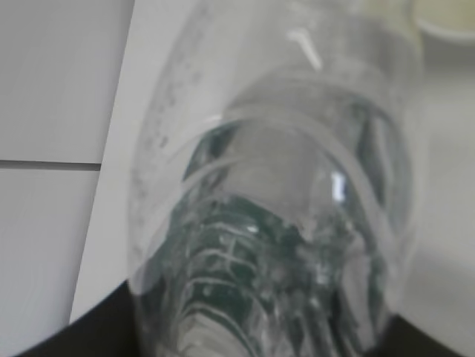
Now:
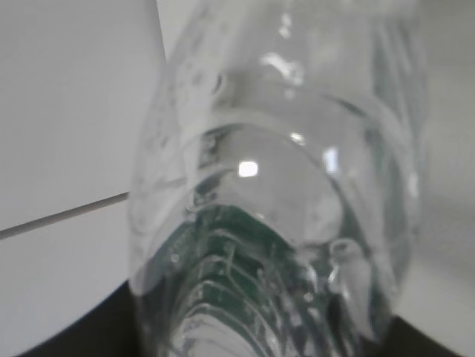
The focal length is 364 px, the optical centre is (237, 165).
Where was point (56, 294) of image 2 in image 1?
out of view
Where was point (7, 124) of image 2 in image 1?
out of view
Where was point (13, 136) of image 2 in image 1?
out of view
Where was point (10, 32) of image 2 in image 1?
out of view
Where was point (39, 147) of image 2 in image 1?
out of view
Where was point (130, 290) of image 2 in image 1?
on the gripper
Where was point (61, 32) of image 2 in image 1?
out of view
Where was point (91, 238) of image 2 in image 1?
out of view
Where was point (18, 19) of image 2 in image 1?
out of view
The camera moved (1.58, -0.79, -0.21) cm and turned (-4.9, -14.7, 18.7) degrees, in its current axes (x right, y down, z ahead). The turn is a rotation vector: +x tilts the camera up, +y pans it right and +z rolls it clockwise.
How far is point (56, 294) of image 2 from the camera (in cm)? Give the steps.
Match in image 1: out of view, so can't triangulate
Depth by eye ≈ 35.4 cm
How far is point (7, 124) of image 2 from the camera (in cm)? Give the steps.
Match in image 1: out of view, so can't triangulate
Depth by eye ≈ 30.7 cm
